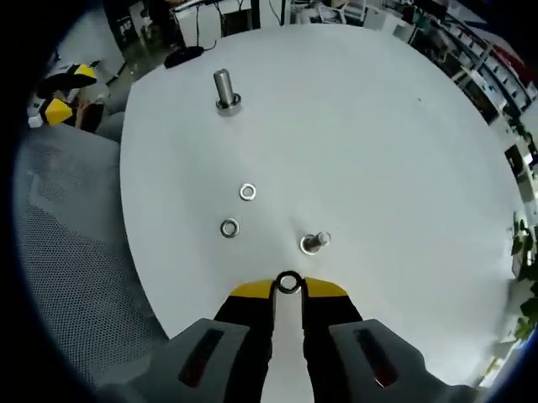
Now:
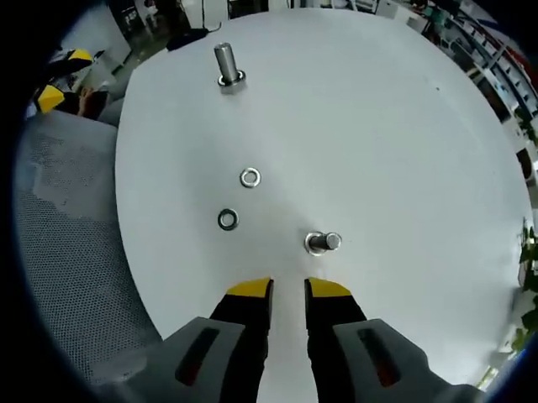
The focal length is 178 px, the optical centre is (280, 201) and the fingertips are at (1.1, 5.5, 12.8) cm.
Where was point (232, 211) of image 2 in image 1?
[233, 221]
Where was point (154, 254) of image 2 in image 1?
[161, 262]
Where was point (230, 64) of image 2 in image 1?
[228, 88]
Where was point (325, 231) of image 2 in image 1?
[316, 232]
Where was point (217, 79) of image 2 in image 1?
[214, 101]
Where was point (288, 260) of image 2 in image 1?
[286, 262]
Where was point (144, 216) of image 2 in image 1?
[150, 226]
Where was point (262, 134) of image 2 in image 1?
[257, 153]
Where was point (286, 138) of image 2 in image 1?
[277, 156]
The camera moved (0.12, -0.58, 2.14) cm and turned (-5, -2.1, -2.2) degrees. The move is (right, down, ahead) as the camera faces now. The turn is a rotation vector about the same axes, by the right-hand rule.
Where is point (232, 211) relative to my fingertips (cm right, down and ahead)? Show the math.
Match in image 1: (233, 221)
Lens distortion: small
Corrected for the turn = (233, 221) rotated by (5, 2.1, 2.2) degrees = (240, 204)
Parallax in x = 240 - 232 = 8 px, too small to triangulate
Estimated depth ~ 14.9 cm
Right of the camera = (x - centre x) * depth / focal length = (232 - 280) * 14.9 / 178 = -4.0 cm
Down from the camera = (y - centre y) * depth / focal length = (211 - 201) * 14.9 / 178 = 0.8 cm
Offset = (right, down, depth) - fingertips = (-4.0, 0.8, 14.9) - (1.1, 5.5, 12.8) = (-5.1, -4.7, 2.1) cm
Between the fingers? no
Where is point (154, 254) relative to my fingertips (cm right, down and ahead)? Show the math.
Match in image 1: (161, 262)
Lens distortion: too large to triangulate
Estimated depth ~ 14.0 cm
Right of the camera ~ -12.8 cm
Down from the camera ~ 5.4 cm
Offset = (right, down, depth) - fingertips = (-12.8, 5.4, 14.0) - (1.1, 5.5, 12.8) = (-13.9, -0.1, 1.2) cm
Between the fingers? no
